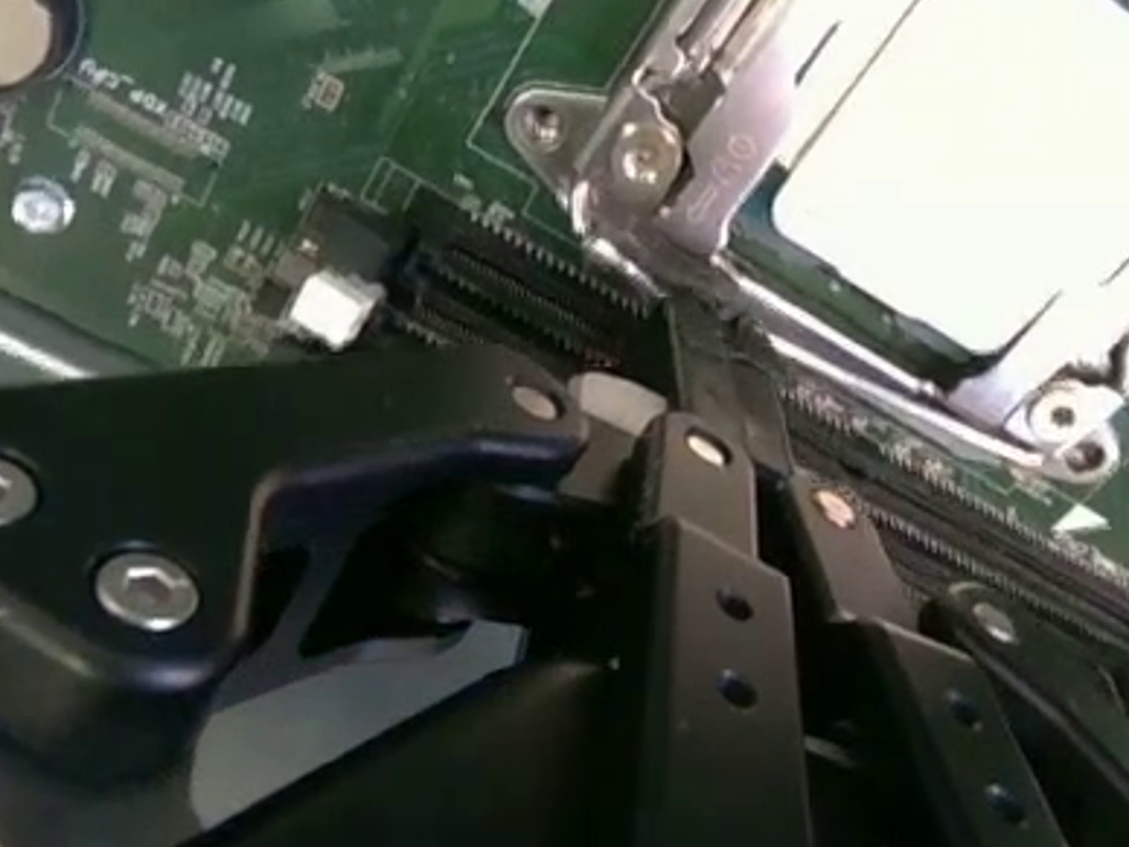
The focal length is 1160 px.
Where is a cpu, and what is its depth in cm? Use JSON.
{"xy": [987, 132], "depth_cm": 13.8}
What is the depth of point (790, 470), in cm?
13.0
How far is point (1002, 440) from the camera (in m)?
0.168
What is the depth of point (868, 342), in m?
0.162
